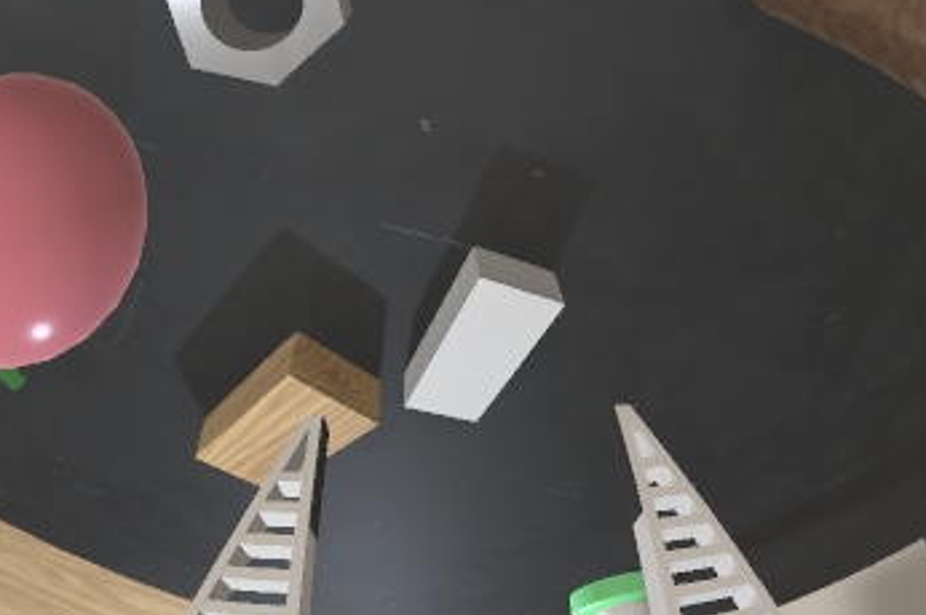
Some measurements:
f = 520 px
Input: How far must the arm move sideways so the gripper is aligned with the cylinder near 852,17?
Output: right by 61 mm
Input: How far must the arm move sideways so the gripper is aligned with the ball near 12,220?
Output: left by 82 mm
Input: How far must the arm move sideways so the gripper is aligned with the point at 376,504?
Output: left by 35 mm
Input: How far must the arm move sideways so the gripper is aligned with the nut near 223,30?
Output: left by 53 mm
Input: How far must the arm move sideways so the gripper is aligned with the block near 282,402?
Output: left by 57 mm
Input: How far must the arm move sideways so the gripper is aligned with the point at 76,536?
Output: left by 264 mm
